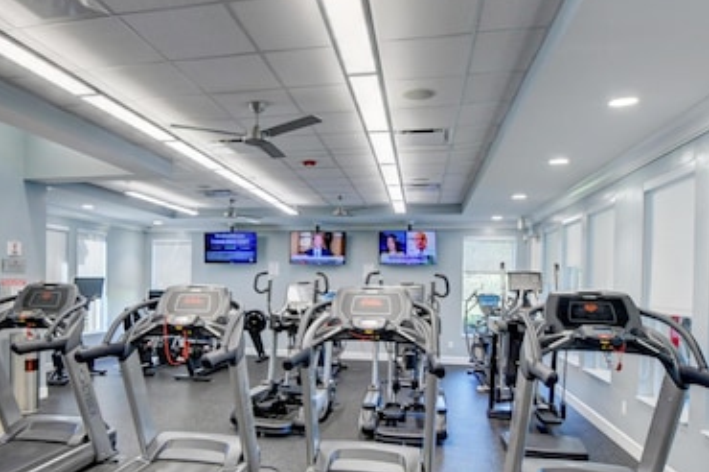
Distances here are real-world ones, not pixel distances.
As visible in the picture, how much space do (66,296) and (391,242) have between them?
7583mm

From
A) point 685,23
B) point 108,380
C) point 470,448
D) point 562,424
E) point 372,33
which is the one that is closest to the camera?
point 685,23

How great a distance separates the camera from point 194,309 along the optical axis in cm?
423

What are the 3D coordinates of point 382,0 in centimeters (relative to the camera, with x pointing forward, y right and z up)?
(317, 13, 126)

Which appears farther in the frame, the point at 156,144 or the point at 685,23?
the point at 156,144

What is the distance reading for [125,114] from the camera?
15.7 ft

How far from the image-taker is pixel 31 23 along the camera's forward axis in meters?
3.24

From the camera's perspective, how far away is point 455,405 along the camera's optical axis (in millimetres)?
7089

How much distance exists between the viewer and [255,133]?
4.65 meters

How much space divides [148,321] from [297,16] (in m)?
2.45

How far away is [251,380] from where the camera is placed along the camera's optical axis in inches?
333

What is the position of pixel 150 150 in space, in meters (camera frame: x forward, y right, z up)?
(6.17, -2.36, 0.96)

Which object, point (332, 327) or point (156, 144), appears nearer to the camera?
point (332, 327)

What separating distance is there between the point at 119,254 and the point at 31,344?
8.37 metres

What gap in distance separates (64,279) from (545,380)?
9.47 meters

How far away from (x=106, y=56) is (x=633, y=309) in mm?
3844

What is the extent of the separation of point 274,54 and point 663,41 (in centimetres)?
223

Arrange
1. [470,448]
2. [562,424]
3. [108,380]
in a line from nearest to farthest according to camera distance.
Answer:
[470,448]
[562,424]
[108,380]

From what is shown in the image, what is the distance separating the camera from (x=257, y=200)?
939 cm

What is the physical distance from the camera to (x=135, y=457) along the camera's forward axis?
13.9 ft

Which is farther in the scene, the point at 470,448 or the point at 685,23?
the point at 470,448

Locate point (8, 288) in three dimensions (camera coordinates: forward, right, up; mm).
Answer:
(5906, -4032, -611)

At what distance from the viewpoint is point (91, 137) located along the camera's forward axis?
510 cm
